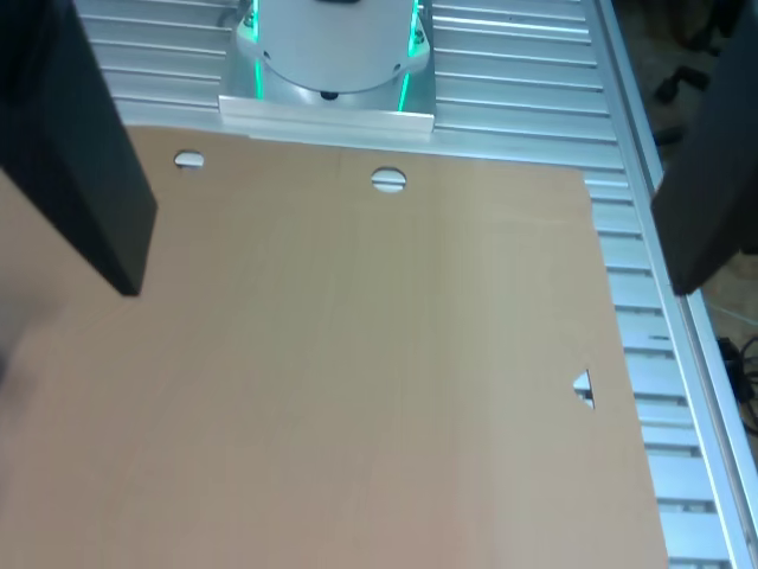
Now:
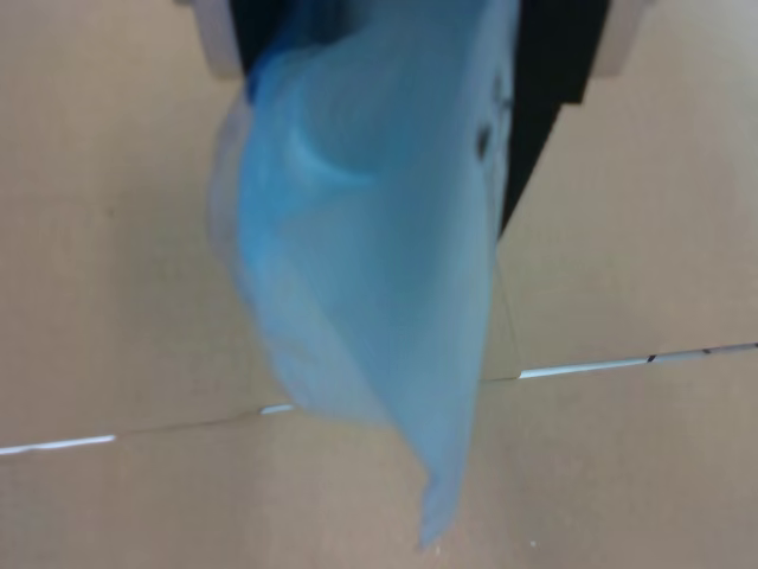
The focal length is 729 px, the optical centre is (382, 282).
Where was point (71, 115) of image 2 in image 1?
[51, 531]
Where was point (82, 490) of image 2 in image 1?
out of view
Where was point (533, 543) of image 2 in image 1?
out of view
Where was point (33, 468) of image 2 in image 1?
out of view
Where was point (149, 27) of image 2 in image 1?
[114, 473]
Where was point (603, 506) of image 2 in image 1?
out of view
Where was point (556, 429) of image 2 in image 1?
out of view
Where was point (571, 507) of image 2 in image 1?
out of view
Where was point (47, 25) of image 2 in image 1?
[55, 467]
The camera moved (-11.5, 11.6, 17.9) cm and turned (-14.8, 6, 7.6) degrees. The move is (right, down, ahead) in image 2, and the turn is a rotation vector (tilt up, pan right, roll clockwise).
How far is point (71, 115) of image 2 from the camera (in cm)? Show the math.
Match in image 1: (51, 531)
Lens distortion: small
Corrected for the turn = (51, 531) rotated by (14.8, -6, -7.6) degrees = (2, 387)
Parallax in y = 387 - 115 = 272 px
Pixels from centre = 387 - 282 = 105 px
Depth = (focal length × move down - pixels from centre × move ahead) / parallax = (729 × 11.6 - 105 × 17.9) / 272 = (8456.4 - 1879.5) / 272 = 6576.9 / 272 = 24.2 cm
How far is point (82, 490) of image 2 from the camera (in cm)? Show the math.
Match in image 1: out of view, so can't triangulate
Estimated depth ≈ 20.2 cm
